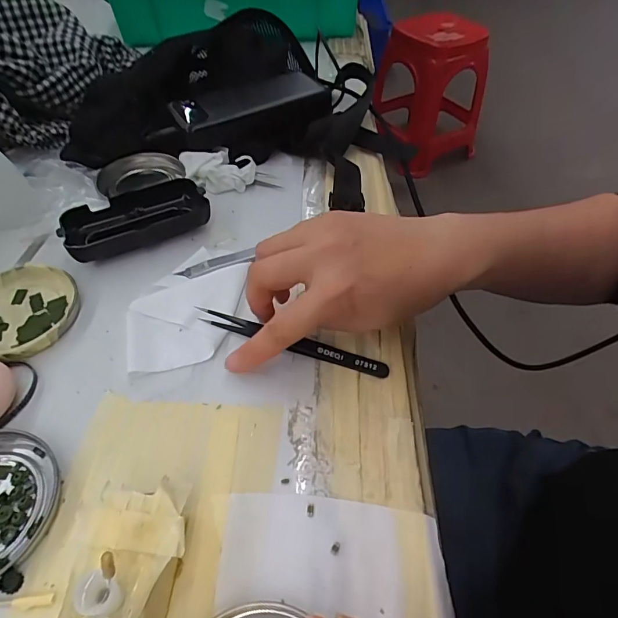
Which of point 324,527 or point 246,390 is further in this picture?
point 246,390

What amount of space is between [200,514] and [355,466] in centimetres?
8.5

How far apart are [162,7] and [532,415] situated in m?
1.26

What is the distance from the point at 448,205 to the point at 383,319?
2.04 m

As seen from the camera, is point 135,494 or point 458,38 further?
point 458,38

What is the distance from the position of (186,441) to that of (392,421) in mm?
120

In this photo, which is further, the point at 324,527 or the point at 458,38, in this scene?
the point at 458,38

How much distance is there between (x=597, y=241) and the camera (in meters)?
0.32

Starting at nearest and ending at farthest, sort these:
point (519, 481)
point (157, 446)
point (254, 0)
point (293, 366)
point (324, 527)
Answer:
point (324, 527) → point (157, 446) → point (293, 366) → point (519, 481) → point (254, 0)

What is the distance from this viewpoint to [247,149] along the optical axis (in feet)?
1.36

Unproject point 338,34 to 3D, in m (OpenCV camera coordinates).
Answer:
(0.044, -0.408, 0.633)

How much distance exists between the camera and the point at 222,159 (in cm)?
39.3

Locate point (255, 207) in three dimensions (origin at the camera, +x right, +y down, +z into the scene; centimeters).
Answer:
(-4.8, -9.1, 38.1)

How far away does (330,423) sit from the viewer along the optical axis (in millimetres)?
250

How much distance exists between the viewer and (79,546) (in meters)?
0.18

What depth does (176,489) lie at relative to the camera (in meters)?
0.20

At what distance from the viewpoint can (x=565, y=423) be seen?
1.18 meters

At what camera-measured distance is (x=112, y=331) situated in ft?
0.95

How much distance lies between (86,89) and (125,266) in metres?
0.26

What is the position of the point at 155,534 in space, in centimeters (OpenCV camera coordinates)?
(-6.6, 9.7, 18.2)

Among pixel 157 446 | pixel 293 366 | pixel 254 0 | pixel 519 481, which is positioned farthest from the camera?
pixel 254 0

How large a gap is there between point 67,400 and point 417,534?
21.4 cm

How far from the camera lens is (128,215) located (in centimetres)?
35.6
